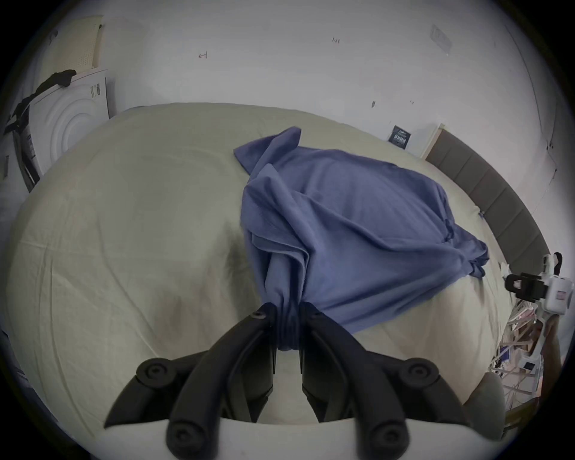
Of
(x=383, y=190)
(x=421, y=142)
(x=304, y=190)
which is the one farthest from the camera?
(x=421, y=142)

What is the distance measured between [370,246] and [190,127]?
18.32 inches

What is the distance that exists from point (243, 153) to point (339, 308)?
0.850 feet

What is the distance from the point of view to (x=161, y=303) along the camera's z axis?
0.108m

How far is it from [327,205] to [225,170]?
6.15 inches

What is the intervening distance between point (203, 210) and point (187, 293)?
9.5 cm

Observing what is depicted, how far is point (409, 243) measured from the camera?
202 millimetres

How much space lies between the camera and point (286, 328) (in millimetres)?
93

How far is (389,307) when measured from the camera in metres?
0.150

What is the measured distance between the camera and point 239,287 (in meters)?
0.136

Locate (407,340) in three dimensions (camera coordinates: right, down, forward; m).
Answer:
(0.132, 0.120, 0.131)

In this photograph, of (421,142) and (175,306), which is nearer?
(175,306)

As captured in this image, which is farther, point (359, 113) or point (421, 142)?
point (421, 142)

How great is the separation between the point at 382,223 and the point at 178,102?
109.0cm

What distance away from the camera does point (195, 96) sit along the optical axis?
24.93 inches

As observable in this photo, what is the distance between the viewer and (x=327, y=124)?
62.6cm

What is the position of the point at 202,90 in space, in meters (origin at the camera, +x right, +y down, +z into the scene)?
(-0.445, -0.735, 0.619)

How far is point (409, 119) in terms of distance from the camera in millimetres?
795

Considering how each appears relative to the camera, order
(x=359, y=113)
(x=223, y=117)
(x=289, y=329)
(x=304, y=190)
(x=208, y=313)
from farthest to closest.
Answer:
(x=359, y=113) > (x=223, y=117) > (x=304, y=190) > (x=208, y=313) > (x=289, y=329)

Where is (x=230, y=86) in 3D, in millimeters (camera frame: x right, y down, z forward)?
(-291, -737, 635)

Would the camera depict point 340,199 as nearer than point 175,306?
No

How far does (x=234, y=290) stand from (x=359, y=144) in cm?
60.7

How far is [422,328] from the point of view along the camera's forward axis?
14.1cm
